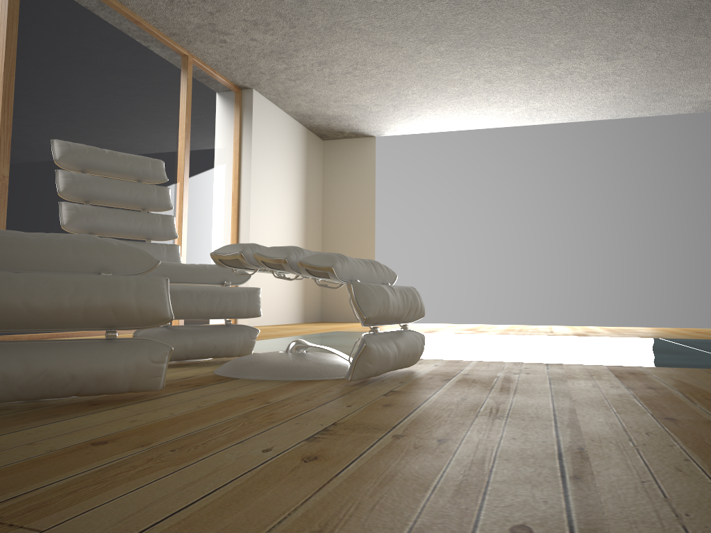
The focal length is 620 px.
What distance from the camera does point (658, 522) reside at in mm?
669

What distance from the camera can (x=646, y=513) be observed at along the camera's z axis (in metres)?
0.70

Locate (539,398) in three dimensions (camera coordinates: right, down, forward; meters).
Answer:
(0.47, 0.38, 1.56)

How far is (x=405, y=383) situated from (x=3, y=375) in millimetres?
1050

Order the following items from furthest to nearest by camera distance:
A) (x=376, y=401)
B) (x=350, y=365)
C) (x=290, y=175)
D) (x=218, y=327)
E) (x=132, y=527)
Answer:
(x=290, y=175), (x=218, y=327), (x=350, y=365), (x=376, y=401), (x=132, y=527)

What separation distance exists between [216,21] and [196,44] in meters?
0.53

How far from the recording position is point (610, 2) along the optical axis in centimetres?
450

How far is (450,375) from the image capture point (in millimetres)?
2064

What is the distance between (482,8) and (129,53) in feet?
8.86

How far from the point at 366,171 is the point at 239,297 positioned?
19.2 ft

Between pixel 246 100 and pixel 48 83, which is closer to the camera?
pixel 48 83

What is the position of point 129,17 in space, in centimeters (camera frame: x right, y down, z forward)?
(-173, -176, 471)

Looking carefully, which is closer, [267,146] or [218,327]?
[218,327]

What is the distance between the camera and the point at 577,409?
4.61 ft

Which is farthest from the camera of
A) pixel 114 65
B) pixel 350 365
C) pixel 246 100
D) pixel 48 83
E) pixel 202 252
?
pixel 246 100

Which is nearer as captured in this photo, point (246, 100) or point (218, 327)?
point (218, 327)

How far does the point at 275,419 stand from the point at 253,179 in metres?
5.26

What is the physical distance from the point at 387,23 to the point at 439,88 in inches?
62.4

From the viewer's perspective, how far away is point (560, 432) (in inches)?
45.2

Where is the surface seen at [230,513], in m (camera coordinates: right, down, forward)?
(-0.14, 0.30, 0.69)

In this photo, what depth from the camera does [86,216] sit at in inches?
106

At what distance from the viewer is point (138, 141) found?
479 cm

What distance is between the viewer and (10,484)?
79 cm
